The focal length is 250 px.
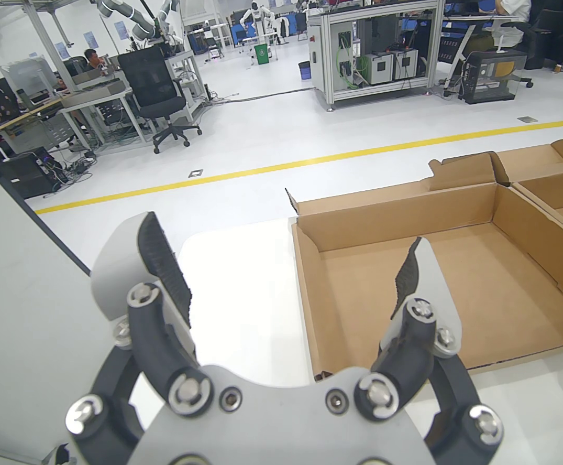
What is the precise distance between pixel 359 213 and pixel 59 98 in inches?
165.84

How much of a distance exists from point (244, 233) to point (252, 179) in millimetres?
1608

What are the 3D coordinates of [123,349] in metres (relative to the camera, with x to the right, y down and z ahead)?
(-0.052, 0.038, 0.081)

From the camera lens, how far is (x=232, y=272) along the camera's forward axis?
1.365 ft

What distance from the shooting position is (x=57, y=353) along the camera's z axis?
1.352 feet

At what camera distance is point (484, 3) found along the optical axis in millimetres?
2408

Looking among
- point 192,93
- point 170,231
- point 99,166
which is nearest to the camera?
point 170,231

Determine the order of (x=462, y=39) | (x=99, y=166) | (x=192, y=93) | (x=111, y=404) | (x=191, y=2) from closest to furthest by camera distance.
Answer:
(x=111, y=404) → (x=462, y=39) → (x=99, y=166) → (x=192, y=93) → (x=191, y=2)

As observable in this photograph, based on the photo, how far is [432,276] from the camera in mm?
94

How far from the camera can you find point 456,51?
2.436m

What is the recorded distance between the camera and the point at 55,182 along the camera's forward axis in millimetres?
2646

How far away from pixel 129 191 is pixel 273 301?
244.6 centimetres

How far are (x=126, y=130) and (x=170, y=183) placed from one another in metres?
2.037

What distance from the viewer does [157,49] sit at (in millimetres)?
2595

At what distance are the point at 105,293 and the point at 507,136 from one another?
2691 millimetres

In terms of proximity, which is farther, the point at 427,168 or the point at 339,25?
the point at 339,25

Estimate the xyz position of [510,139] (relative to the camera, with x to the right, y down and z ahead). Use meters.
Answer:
(1.794, -0.727, 1.824)

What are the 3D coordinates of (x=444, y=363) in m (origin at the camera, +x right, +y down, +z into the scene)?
(0.051, 0.041, 0.077)

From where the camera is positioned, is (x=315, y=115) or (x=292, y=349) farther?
(x=315, y=115)

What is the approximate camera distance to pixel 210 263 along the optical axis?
0.438 m

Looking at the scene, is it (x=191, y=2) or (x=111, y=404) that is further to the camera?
(x=191, y=2)

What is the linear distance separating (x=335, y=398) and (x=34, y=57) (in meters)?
4.777

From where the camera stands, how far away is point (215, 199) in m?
1.910
